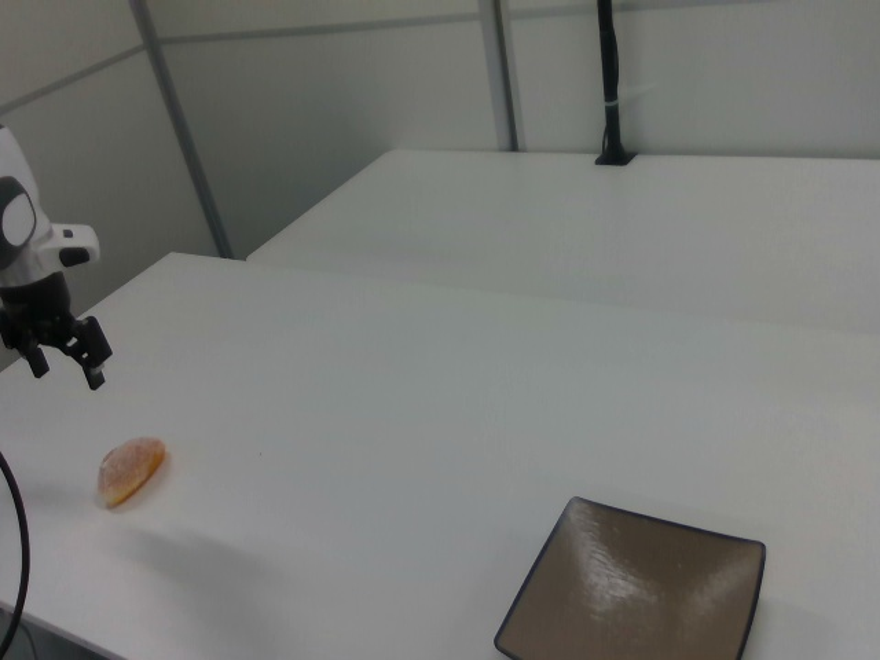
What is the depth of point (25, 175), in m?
0.94
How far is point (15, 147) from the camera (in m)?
0.93
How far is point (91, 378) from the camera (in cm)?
107.4
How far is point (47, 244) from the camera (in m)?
0.97
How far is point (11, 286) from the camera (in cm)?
100.3
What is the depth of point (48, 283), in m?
1.00
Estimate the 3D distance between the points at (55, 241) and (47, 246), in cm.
1.4
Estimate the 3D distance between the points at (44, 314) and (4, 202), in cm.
18.5
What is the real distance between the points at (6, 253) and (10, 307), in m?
0.15
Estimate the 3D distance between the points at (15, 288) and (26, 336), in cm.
8.7
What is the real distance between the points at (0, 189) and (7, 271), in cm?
12.4
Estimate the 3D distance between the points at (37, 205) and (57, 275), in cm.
9.0
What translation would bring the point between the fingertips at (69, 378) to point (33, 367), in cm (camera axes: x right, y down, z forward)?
-4.5, -1.5, -0.4
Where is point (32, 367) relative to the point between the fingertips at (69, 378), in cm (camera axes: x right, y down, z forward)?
-4.8, -1.5, -0.3
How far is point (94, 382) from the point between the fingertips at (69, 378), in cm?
5.1
